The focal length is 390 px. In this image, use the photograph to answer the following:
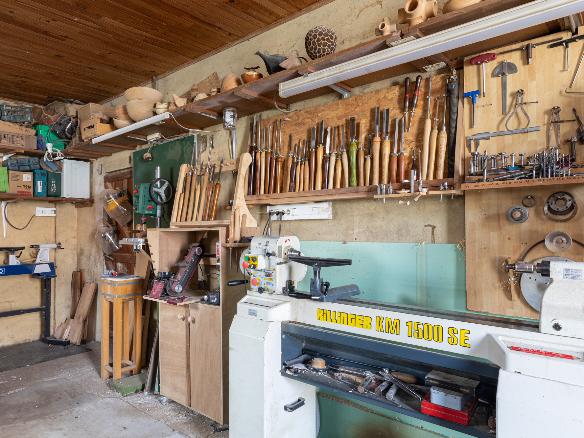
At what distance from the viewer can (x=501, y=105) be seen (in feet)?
6.00

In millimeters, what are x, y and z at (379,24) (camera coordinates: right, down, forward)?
(480, -1064, 2128)

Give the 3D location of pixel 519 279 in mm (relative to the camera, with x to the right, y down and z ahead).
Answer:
(1039, 276, 1762)

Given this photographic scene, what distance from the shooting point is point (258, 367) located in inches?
74.2

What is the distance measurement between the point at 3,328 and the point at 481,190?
5.41 metres

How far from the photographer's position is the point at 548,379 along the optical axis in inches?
46.5

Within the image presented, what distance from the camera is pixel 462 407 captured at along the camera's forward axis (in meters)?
1.40

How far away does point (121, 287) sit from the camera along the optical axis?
3410 mm

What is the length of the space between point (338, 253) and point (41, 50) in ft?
10.2

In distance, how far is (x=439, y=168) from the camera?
1977 mm

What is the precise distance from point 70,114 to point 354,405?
4.35 metres

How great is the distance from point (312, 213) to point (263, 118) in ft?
2.86

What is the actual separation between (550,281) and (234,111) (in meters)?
2.35

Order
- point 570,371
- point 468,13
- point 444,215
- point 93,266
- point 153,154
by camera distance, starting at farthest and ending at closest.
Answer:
point 93,266, point 153,154, point 444,215, point 468,13, point 570,371

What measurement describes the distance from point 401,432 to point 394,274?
0.88m

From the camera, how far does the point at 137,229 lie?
12.7ft

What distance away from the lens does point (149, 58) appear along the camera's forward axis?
11.6 ft

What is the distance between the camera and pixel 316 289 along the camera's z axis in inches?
73.2

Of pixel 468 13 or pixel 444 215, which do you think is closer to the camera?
pixel 468 13

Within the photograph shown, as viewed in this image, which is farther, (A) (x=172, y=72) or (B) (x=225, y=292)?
(A) (x=172, y=72)

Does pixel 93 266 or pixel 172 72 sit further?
pixel 93 266

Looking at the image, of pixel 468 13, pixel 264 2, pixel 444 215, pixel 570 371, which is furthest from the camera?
pixel 264 2

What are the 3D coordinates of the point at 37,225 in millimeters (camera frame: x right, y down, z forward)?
(-3215, 88, 4972)
